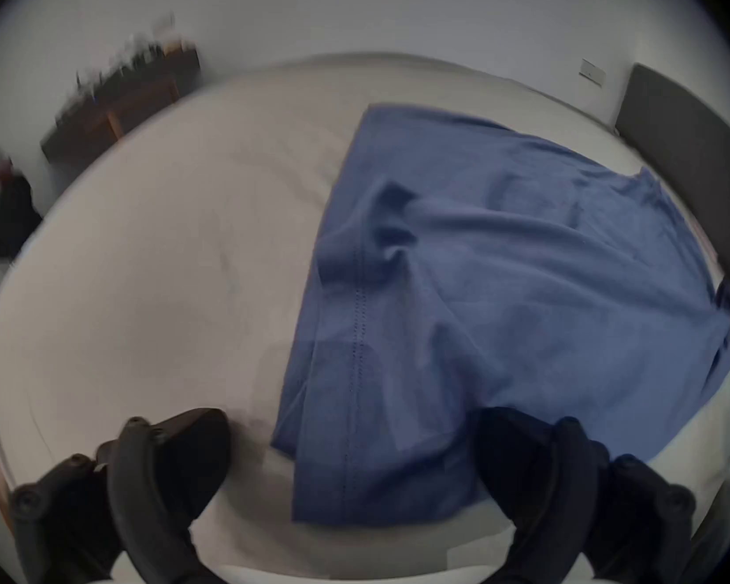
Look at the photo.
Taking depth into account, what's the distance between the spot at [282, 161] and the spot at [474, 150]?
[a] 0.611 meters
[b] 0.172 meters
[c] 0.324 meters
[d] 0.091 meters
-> [b] 0.172 meters
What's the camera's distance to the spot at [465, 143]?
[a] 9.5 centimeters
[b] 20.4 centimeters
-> [b] 20.4 centimeters
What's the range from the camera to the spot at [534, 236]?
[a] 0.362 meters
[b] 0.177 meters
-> [b] 0.177 meters
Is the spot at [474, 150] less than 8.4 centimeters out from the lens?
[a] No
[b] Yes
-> [a] No
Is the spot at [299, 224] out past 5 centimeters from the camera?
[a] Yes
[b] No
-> [a] Yes
